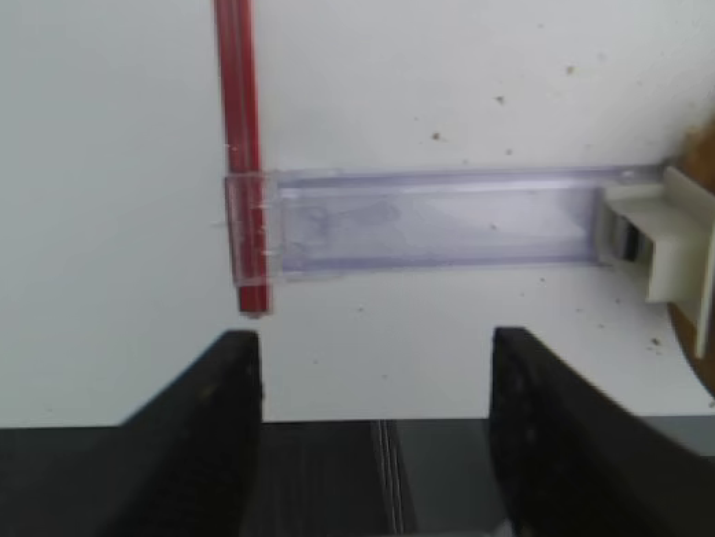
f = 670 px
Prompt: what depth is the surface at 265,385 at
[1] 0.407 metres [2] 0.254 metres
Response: [2]

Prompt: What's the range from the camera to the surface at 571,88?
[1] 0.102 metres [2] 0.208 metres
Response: [2]

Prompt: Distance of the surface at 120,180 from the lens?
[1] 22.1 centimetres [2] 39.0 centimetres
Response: [1]

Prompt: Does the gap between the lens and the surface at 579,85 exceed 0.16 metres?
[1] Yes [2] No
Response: [1]

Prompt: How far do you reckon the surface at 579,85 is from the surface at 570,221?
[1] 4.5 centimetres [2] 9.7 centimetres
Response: [1]

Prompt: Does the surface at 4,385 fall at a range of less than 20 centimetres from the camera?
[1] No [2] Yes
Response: [1]

